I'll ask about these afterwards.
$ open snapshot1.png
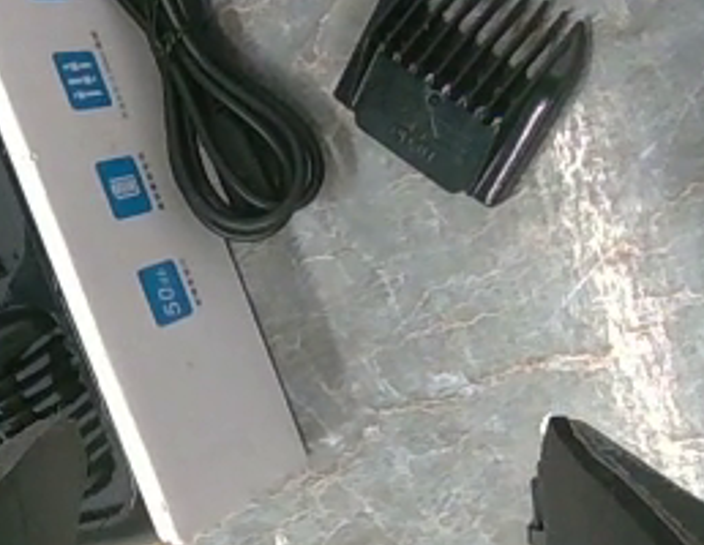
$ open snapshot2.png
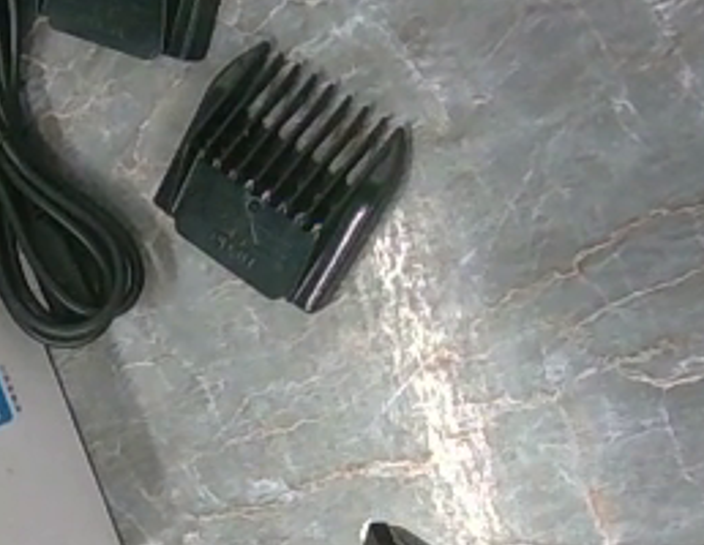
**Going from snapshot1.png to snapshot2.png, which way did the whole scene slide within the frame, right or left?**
left

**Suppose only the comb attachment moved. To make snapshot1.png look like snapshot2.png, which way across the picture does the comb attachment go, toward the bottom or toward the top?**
toward the bottom

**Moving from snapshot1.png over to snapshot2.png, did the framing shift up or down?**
up

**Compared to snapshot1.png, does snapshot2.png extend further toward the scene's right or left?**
right

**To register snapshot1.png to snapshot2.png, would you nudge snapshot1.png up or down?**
down

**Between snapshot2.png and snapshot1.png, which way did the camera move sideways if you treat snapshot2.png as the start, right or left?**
left

